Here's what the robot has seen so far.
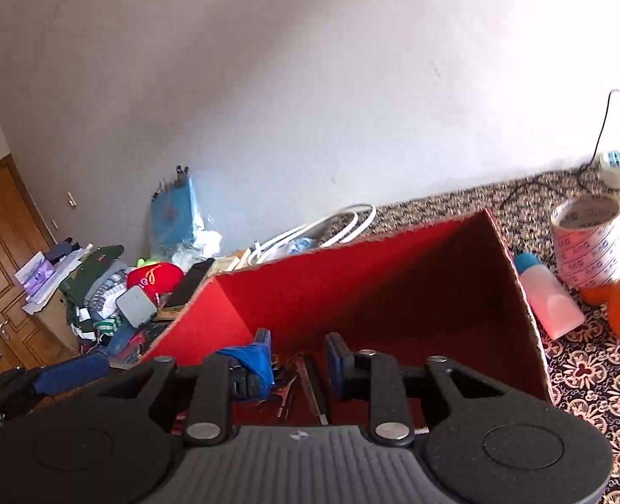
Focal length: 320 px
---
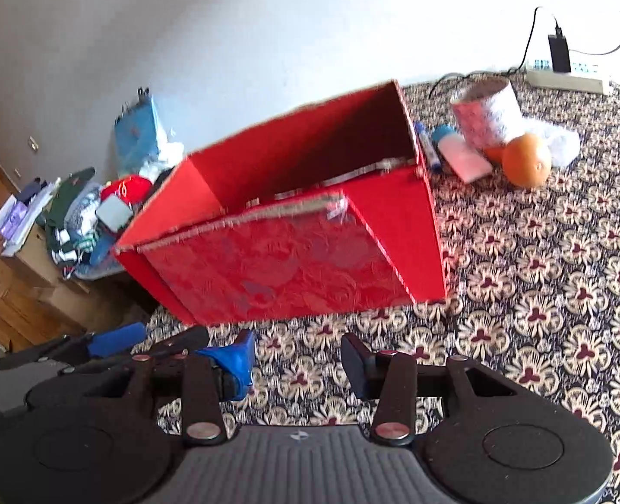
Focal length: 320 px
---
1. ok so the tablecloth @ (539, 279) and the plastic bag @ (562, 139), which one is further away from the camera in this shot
the plastic bag
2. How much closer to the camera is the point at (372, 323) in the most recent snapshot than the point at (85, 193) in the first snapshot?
98.1 centimeters
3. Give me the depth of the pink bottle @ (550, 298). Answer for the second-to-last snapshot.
23.9 centimeters
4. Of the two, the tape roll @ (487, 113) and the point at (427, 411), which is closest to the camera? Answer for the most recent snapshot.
the point at (427, 411)
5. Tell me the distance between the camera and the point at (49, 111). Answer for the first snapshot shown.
103.9 centimeters
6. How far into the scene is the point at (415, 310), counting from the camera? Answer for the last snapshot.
25.5 centimeters
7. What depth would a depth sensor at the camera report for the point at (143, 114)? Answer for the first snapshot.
81.6 centimeters
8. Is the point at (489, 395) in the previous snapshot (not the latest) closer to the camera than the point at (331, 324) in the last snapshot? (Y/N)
Y
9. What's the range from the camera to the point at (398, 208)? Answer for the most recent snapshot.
19.2 centimeters
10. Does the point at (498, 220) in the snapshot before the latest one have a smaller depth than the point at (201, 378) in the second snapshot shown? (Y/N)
N
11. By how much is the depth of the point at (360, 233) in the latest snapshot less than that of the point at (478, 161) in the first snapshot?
32.4 centimeters
